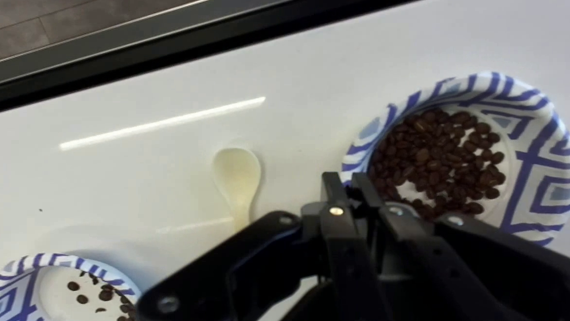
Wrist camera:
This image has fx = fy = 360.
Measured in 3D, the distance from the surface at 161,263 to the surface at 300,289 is 12.3 cm.
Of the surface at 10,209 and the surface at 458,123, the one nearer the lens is the surface at 458,123.
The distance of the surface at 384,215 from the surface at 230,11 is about 22.6 cm.
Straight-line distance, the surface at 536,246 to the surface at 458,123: 15.6 cm.
